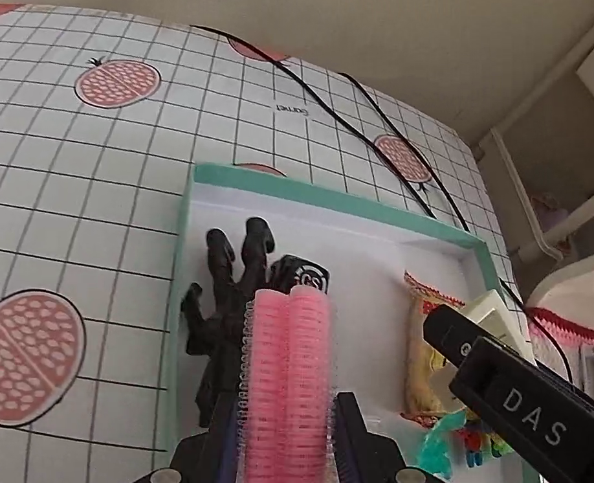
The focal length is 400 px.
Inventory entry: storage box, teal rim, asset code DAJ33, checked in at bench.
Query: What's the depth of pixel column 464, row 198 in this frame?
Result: Its depth is about 37.9 centimetres.
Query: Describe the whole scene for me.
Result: A wrist camera looks down at a table covered in a white grid cloth printed with cut red fruit. A white box with a teal rim holds a black figure-like object, a yellow and red packet and some small colorful bits, while the gripper has something pink and bristly in front of it. Black cables run across the cloth behind the box, with a pale wall beyond.
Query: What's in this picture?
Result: A gripper holds a pink bristly roller over a teal-rimmed white box with a few small items in it, on a tablecloth with a grid and fruit pattern.
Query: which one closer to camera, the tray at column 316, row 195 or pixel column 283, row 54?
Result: Going with the tray at column 316, row 195.
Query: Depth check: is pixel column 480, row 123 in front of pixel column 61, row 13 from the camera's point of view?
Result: No.
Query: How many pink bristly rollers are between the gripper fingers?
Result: There appears to be one, with a groove down its middle.
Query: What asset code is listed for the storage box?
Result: The asset code is DAJ33.
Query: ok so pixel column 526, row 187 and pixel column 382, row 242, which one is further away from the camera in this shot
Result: The more distant is pixel column 526, row 187.
